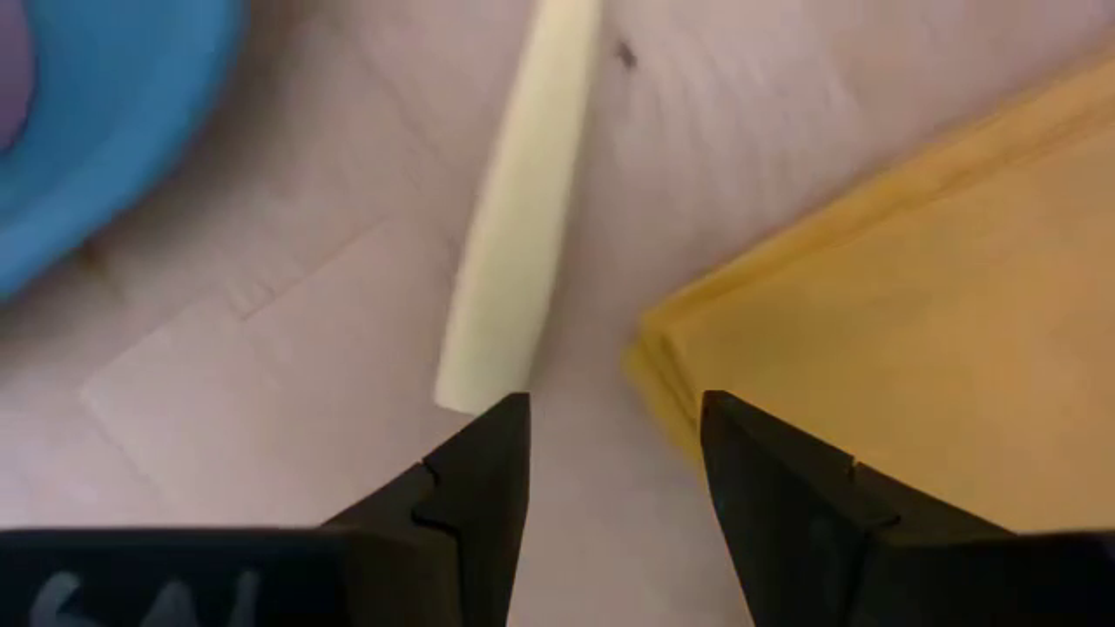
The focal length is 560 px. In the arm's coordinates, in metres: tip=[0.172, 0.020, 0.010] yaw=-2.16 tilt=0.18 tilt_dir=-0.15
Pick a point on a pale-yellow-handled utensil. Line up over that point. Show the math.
Pale-yellow-handled utensil: at (514, 208)
Spot straight below the gripper: (612, 379)
Error right in the picture: about -0.020 m
Error up in the picture: about 0.039 m
Picture right, in the arm's axes = (cos(yaw), sin(yaw)) = (cos(-2.16), sin(-2.16)) = (-0.556, -0.831)
Picture up, in the arm's axes = (-sin(yaw), cos(yaw)) = (0.831, -0.556)
Move = error right * picture right + error up * picture up = -0.020 * (-0.556, -0.831) + 0.039 * (0.831, -0.556) = (0.044, -0.005) m
Goal = tip + move = (0.172, 0.020) + (0.044, -0.005) = (0.216, 0.015) m
Distance to move = sqrt(0.044^2 + (-0.005)^2) = 0.044 m
Lined up before moving (within 0.02 m)? 0.044 >= 0.02, so no
